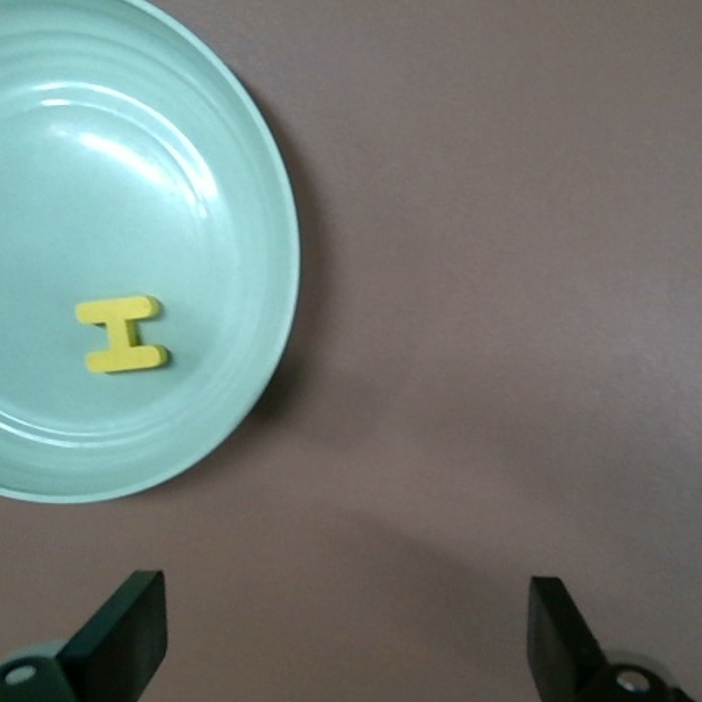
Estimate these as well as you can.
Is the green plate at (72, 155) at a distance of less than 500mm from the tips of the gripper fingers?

Yes

